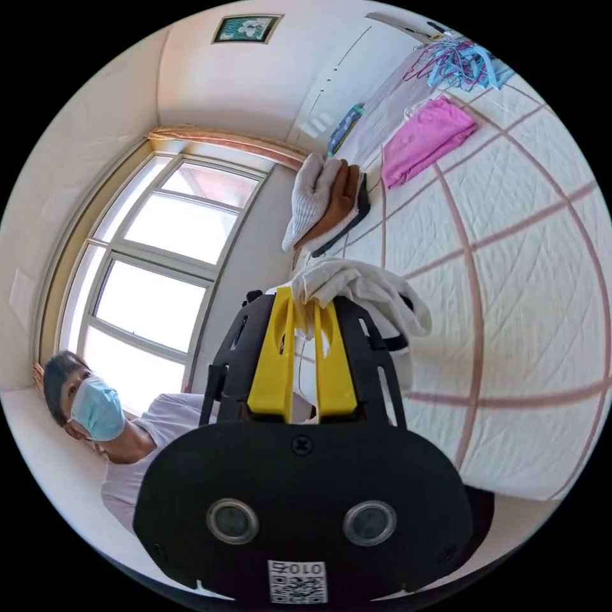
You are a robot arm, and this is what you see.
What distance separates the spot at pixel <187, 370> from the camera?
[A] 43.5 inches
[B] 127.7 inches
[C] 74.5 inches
A
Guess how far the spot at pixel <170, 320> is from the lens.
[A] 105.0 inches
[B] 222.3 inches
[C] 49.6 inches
C
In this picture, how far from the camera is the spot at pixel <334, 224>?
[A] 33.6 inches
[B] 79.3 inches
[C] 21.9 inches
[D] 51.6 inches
C
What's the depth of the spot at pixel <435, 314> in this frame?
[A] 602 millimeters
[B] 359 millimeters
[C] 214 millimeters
C
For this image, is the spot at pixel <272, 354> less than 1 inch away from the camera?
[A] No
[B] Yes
A
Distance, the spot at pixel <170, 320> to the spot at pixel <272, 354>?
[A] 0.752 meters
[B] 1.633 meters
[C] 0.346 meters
B
